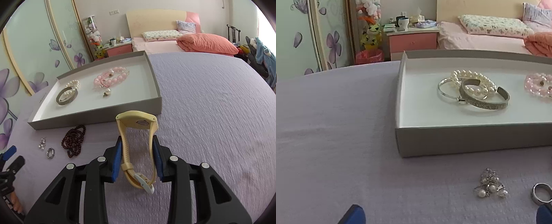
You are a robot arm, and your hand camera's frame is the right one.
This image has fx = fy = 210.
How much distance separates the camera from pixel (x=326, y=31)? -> 1.410 m
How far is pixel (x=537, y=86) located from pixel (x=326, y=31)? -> 1.541 m
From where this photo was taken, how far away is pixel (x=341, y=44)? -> 1.776 m
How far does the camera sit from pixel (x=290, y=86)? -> 0.369 m
